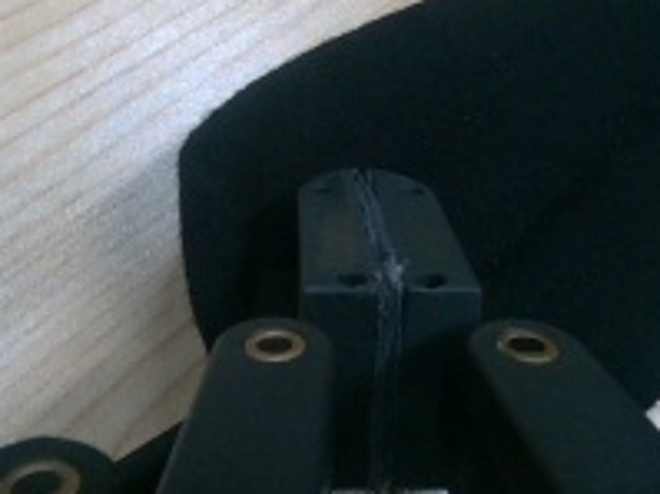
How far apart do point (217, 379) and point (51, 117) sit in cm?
6.6

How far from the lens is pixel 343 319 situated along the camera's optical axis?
7.9 centimetres

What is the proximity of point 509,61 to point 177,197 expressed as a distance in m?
0.072

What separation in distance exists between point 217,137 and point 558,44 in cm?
7.8

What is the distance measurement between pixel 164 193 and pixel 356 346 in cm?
4.5

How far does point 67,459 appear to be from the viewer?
0.060 m

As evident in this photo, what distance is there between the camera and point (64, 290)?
0.103 metres

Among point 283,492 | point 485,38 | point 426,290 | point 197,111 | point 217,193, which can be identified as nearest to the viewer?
point 283,492

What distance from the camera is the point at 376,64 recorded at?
11.8 centimetres

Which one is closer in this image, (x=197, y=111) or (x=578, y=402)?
(x=578, y=402)

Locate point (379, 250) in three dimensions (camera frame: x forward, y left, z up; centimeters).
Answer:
(8.5, -0.6, 0.0)

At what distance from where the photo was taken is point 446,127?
0.117 meters

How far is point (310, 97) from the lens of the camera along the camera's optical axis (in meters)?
0.110

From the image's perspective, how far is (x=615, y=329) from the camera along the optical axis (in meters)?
0.113

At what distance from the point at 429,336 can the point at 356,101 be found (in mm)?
46

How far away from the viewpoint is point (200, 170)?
0.103 metres

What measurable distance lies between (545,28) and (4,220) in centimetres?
10.9

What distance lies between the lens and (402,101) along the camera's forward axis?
4.53 inches

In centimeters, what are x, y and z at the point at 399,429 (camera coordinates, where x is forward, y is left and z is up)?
(8.3, -0.8, -2.0)

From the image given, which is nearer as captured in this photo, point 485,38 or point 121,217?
point 121,217

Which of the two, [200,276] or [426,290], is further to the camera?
[200,276]

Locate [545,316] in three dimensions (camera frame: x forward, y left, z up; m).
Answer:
(0.105, -0.030, -0.010)

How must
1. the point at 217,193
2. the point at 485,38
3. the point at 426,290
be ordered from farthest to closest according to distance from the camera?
the point at 485,38, the point at 217,193, the point at 426,290
